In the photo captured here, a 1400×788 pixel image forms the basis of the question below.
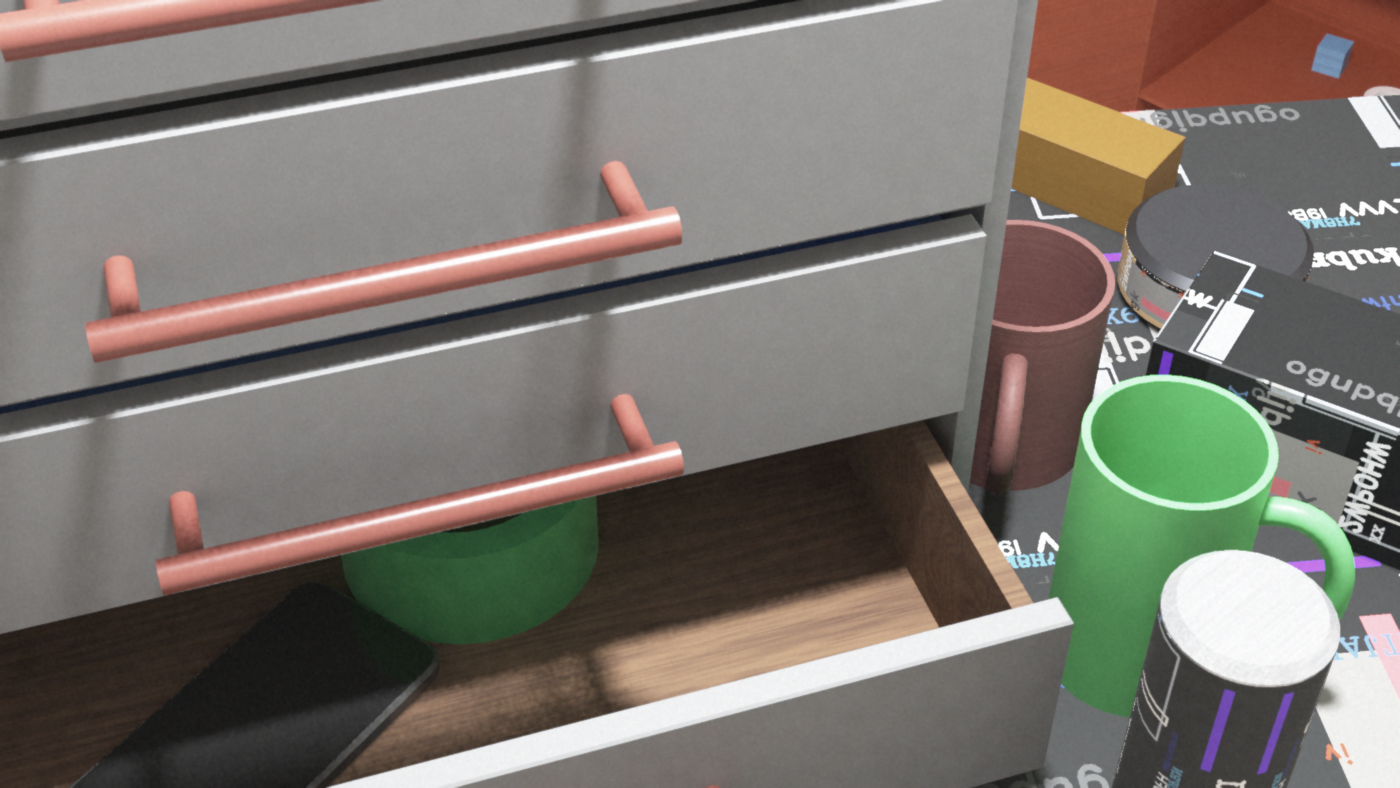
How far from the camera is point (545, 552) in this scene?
2.257 ft

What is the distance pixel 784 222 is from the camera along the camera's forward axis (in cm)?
57.9

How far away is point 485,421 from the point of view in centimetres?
59.5

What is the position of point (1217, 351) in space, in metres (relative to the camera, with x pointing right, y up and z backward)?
(0.206, 0.017, -0.739)

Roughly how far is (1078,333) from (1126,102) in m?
1.23

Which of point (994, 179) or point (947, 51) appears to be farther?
point (994, 179)

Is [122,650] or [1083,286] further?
[1083,286]

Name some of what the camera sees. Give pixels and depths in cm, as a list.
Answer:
- block (1091,157): 89.3 cm

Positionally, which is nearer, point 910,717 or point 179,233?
point 179,233

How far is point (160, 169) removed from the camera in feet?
1.63

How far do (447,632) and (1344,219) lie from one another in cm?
50.0

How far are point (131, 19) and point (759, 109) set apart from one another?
0.19m

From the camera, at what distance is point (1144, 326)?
857 mm

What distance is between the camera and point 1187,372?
74.5cm

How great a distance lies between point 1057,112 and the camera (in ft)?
3.02

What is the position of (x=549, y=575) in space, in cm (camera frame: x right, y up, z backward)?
(-5.7, -6.8, -69.8)

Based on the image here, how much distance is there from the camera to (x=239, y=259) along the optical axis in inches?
20.62

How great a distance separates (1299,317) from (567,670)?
0.33 meters
